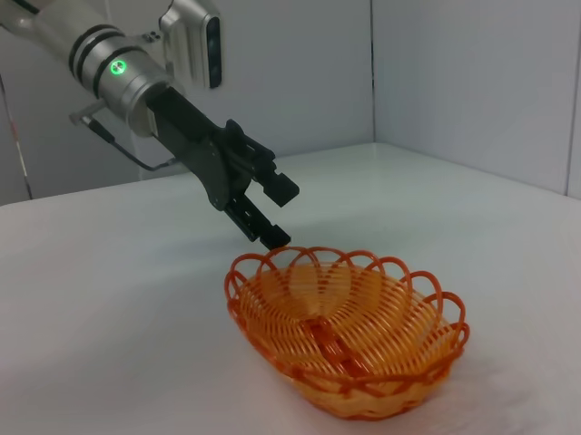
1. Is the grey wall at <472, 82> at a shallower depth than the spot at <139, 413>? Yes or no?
No
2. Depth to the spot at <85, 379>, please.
About 0.345 m
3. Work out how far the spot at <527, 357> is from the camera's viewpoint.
About 0.330 m
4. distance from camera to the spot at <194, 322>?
About 0.403 m
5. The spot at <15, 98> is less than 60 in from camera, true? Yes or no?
Yes
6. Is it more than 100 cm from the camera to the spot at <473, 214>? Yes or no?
No
